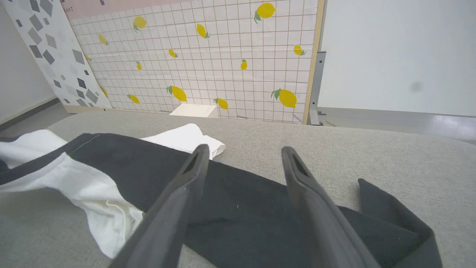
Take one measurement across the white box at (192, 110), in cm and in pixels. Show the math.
True size ≈ 24.0 cm
Endpoints: (175, 109), (217, 112)
Apparent size = sqrt((217 - 175)^2 + (112 - 109)^2) = 42 px
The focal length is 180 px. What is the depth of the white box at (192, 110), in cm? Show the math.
Depth = focal length * true size / apparent size = 180 * 24.0 / 42 = 102.9 cm
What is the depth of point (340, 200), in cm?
22.4
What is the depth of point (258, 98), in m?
0.905
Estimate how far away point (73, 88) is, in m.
1.259
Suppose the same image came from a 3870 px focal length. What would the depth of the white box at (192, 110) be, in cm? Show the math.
Depth = focal length * true size / apparent size = 3870 * 24.0 / 42 = 2211.4 cm
